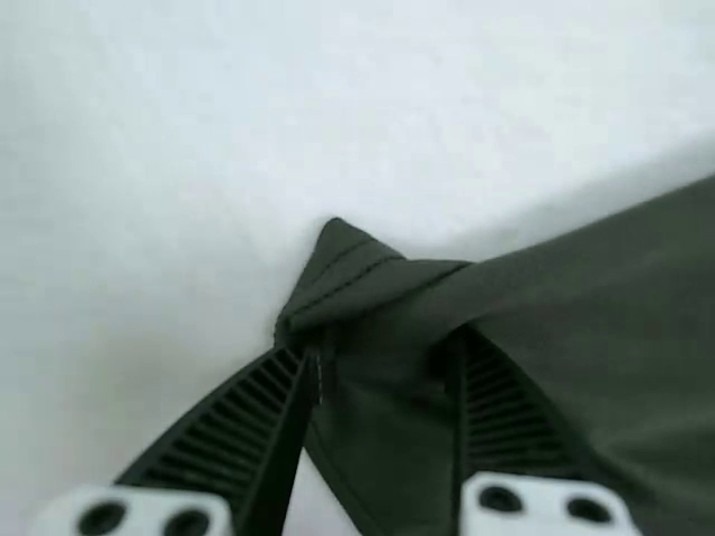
<question>Is point (123, 506) more in the foreground than point (296, 271)?</question>
<answer>yes</answer>
<question>How far back from the lens is point (380, 383)?</question>
<answer>approximately 13.6 cm</answer>
<question>Quick one: depth of point (476, 317)?</question>
<answer>approximately 12.9 cm</answer>
<question>How far away does point (581, 184) sit from the point where this was shot?</question>
<answer>approximately 12.0 cm</answer>
<question>Point (476, 317) is how far from point (572, 347)?</question>
<answer>approximately 2.7 cm</answer>
<question>For this image, determine the depth of point (276, 251).</question>
<answer>approximately 12.9 cm</answer>
<question>Range to point (572, 347)?</question>
<answer>approximately 13.2 cm</answer>
